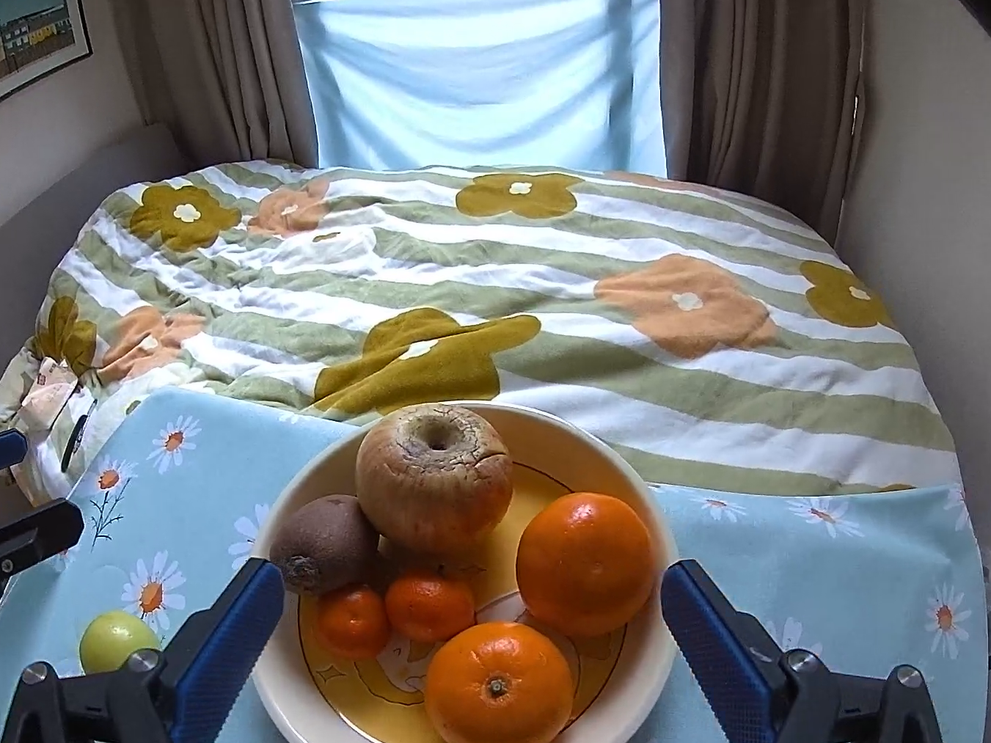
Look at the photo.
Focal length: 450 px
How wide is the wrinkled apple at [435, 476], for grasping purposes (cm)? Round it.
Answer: about 7 cm
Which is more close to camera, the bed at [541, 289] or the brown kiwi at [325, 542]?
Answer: the brown kiwi
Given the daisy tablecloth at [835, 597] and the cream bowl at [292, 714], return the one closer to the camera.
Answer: the cream bowl
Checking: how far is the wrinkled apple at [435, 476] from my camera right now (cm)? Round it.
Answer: about 18 cm
